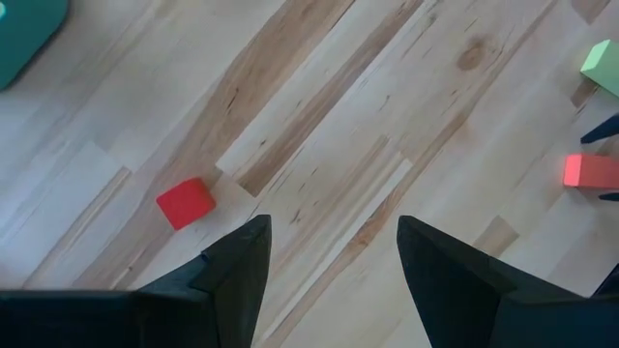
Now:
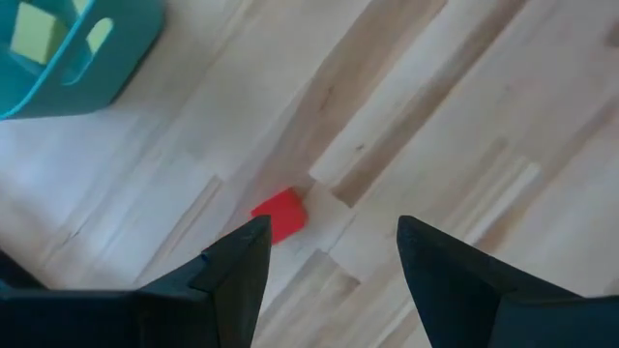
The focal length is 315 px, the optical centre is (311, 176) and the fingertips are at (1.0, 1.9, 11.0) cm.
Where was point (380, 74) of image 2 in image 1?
[283, 78]
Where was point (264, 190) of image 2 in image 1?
[173, 180]
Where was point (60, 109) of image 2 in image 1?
out of view
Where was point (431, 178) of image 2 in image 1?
[326, 170]
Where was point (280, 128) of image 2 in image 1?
[189, 122]
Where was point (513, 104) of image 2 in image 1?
[392, 108]
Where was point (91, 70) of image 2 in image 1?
out of view
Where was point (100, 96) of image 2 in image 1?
out of view
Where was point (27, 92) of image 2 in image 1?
out of view
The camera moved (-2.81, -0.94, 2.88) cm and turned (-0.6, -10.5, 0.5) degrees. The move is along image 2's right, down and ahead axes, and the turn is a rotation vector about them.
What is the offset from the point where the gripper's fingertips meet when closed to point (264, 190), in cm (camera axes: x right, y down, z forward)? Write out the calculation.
Match in image 1: (173, 180)
Lens distortion: small
Without the rotation = (173, 180) rotated by (0.6, 10.5, -0.5) degrees = (237, 177)
Parallax in x = 237 - 264 = -27 px
Pixels from centre = 237 - 311 = -74 px
Depth = (focal length · move right - pixels from centre · move ahead) / parallax = (315 · (-2.81) - (-74) · 2.88) / (-27) = (-885.15 - (-213.12)) / (-27) = -672.03 / (-27) = 24.9 cm
Right of the camera = (x - centre x) · depth / focal length = (264 - 311) · 24.9 / 315 = -3.7 cm
Down from the camera = (y - centre y) · depth / focal length = (190 - 176) · 24.9 / 315 = 1.1 cm
From the fingertips = (right, down, depth) - fingertips = (-3.7, 1.1, 24.9) - (1.0, 1.9, 11.0) = (-4.7, -0.8, 13.9) cm
Between the fingers? no
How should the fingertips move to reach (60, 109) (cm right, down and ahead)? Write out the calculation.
Match in image 1: out of view, so can't triangulate
Estimated depth ≈ 19.9 cm
Right of the camera ≈ -16.1 cm
Down from the camera ≈ -4.3 cm
From the fingertips = (right, down, depth) - fingertips = (-16.1, -4.3, 19.9) - (1.0, 1.9, 11.0) = (-17.1, -6.2, 8.9) cm
Between the fingers? no
